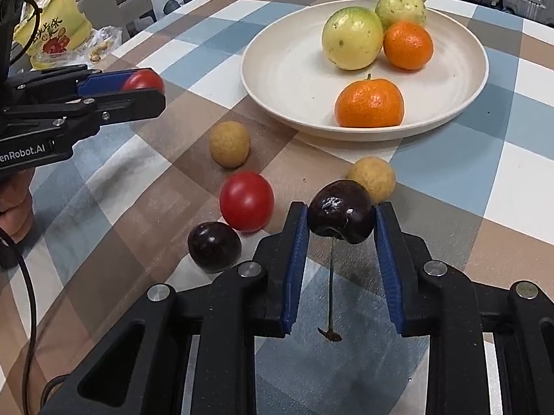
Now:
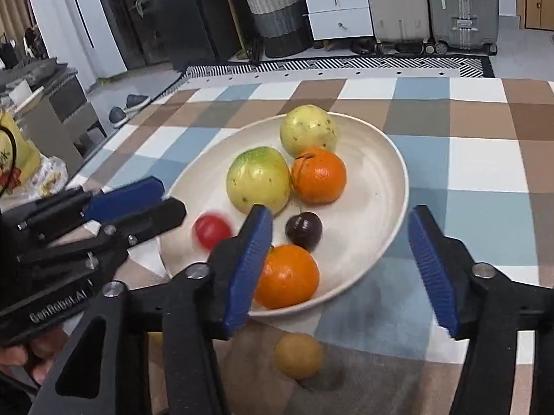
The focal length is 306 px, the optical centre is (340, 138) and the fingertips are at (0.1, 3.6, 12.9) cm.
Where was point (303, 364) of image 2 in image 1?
[380, 180]
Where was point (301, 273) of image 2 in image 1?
[390, 102]
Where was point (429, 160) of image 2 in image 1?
[499, 69]
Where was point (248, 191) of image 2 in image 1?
[347, 36]
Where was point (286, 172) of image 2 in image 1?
[381, 33]
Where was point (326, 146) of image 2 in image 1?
[418, 25]
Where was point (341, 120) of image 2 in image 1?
[430, 13]
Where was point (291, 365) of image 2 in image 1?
[369, 178]
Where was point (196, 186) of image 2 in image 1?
[280, 38]
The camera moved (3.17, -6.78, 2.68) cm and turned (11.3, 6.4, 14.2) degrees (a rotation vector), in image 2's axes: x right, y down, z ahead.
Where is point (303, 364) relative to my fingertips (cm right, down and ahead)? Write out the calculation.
Same point in image 1: (380, 180)
Lens distortion: too large to triangulate
Depth by eye ~ 12.7 cm
Right of the camera ~ -1.9 cm
Down from the camera ~ 11.9 cm
From the fingertips = (right, down, depth) - fingertips = (-1.9, 11.9, 12.7) - (0.1, 3.6, 12.9) = (-2.0, 8.3, -0.2) cm
Is that point where the fingertips would close? no
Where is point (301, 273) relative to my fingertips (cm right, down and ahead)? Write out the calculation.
Same point in image 1: (390, 102)
Lens distortion: too large to triangulate
Depth by eye ~ 16.1 cm
Right of the camera ~ -2.2 cm
Down from the camera ~ 7.7 cm
From the fingertips = (right, down, depth) - fingertips = (-2.2, 7.7, 16.1) - (0.1, 3.6, 12.9) = (-2.3, 4.1, 3.2) cm
Is that point where the fingertips would close? no
